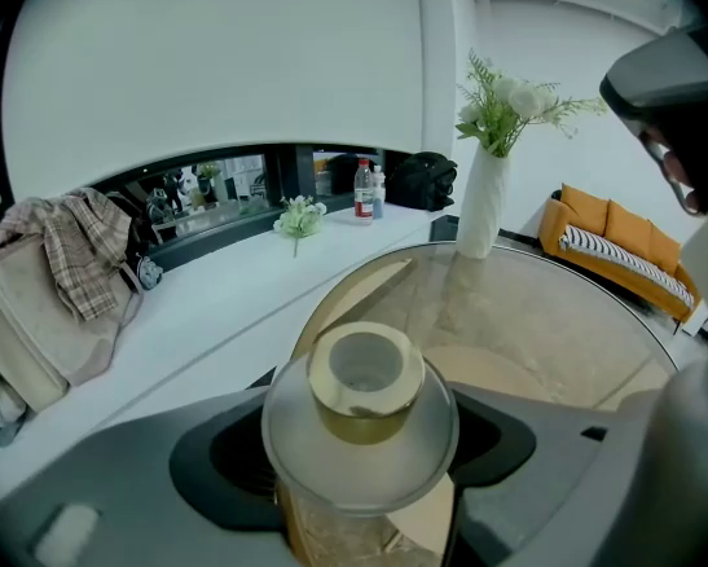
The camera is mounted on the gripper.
1. How far away from the viewer does the white vase @ (480, 202) sit?
About 27.7 cm
2. which is deeper the spot at pixel (207, 273) or the container @ (361, 409)
The spot at pixel (207, 273)
3. Let me know the depth of the spot at pixel (326, 316).
About 24.1 cm
4. Estimate the real-world distance between the white vase @ (480, 202) and the long white counter @ (207, 312).
About 54.2 cm
5. How distant is the spot at pixel (427, 131) from the container @ (361, 409)?
About 152.9 cm
